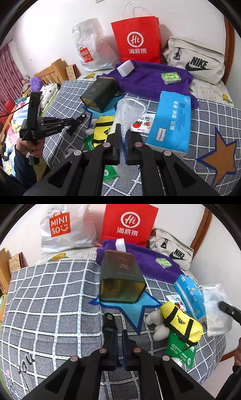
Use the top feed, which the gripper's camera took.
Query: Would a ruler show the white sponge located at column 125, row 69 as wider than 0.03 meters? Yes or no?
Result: yes
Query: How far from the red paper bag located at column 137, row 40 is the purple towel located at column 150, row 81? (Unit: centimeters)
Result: 22.1 centimeters
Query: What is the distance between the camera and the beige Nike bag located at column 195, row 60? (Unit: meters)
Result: 0.282 meters
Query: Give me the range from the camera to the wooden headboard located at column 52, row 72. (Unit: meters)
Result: 0.895 meters
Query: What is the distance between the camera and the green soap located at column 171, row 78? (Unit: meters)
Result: 0.318 meters
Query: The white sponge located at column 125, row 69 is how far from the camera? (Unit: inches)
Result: 15.8 inches
